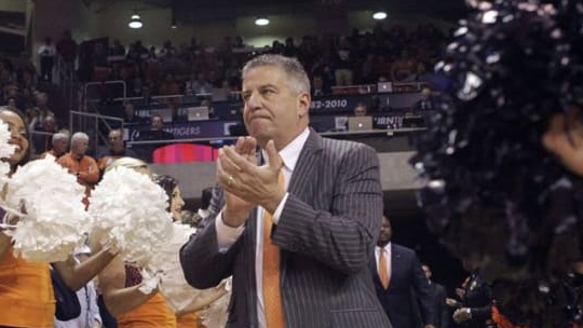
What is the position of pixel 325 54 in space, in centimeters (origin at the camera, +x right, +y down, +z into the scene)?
(74, -238, 2060)

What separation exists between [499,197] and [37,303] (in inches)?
101

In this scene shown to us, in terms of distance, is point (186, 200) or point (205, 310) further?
point (186, 200)

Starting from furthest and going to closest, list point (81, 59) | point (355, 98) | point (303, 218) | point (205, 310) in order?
point (81, 59) > point (355, 98) > point (205, 310) > point (303, 218)

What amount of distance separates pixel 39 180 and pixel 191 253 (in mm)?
795

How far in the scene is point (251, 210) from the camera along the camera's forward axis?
3.00 metres

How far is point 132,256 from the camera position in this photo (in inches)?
146

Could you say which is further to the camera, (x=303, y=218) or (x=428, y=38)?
(x=428, y=38)

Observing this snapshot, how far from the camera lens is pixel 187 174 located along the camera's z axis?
13294mm

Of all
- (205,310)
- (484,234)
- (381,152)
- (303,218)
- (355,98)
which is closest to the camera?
(484,234)

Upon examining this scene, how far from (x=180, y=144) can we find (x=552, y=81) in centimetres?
1243

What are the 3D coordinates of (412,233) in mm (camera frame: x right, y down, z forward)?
(2245, 1287, 17511)

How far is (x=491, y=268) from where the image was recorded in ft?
4.42

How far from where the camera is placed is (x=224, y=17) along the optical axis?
1022 inches

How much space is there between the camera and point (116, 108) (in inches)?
684

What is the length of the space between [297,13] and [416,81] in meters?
8.30

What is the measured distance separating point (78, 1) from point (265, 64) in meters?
21.6

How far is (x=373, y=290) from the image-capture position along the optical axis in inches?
115

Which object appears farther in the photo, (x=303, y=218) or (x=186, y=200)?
(x=186, y=200)

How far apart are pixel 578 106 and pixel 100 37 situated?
2459 centimetres

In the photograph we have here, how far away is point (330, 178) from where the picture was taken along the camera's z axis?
295 centimetres

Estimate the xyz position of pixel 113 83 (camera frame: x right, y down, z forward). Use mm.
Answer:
(-3580, -1621, 19200)

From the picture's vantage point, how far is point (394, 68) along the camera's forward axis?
19.7 m
